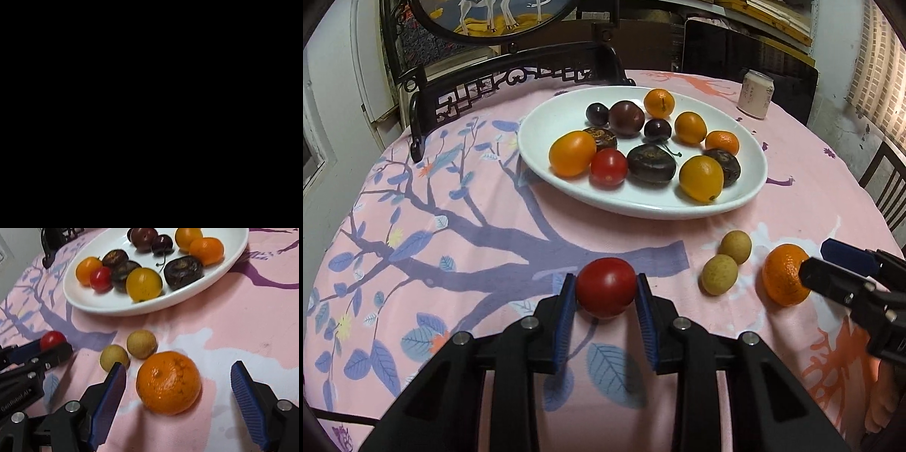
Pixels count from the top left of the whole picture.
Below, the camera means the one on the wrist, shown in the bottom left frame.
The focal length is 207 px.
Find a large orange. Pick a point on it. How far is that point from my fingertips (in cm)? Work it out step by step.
Where the fingertips would meet: pixel (181, 369), depth ≈ 12.9 cm
Large orange: pixel (169, 382), depth ≈ 12.5 cm
Ahead = object depth − fingertip depth = 12.5 − 12.9 = -0.4 cm
Right of the fingertips ≈ -0.8 cm
Down from the fingertips ≈ 0.7 cm
Total distance = √(ahead² + right² + down²) = √((-0.4)² + (-0.8)² + 0.7²) = 1.1 cm
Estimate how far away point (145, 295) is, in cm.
19.3
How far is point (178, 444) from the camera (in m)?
0.122
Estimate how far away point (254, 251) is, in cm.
23.8
